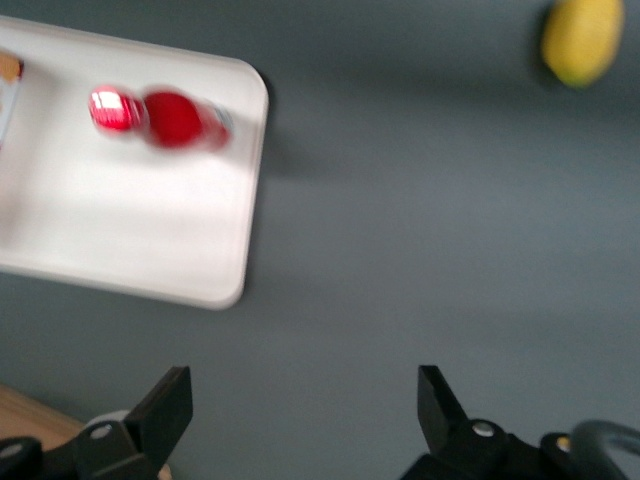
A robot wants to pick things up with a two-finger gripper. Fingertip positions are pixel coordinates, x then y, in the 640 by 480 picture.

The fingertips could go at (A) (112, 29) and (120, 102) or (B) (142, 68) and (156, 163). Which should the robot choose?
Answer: B

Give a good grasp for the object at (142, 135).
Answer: [[147, 156], [156, 83]]

